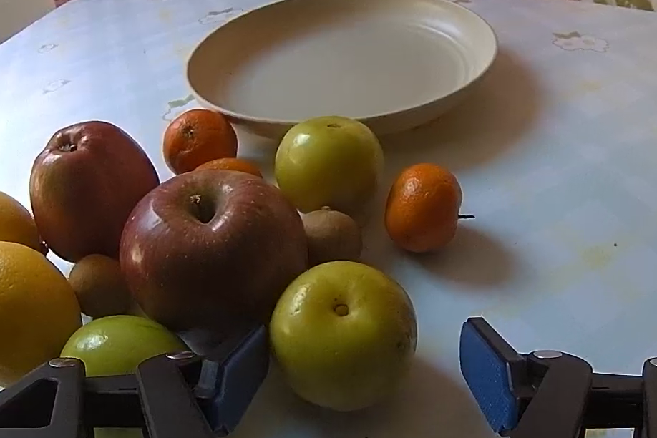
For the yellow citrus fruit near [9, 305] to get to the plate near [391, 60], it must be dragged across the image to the right.
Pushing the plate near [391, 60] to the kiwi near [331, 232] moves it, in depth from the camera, closer
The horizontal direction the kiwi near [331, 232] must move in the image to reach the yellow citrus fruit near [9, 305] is left.
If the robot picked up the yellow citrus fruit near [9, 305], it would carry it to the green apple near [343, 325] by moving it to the right in the frame.
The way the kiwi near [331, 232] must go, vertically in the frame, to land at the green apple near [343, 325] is down.
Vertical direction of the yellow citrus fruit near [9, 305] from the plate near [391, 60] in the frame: down
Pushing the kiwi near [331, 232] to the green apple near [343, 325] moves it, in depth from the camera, closer
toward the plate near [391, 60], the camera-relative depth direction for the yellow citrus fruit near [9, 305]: farther
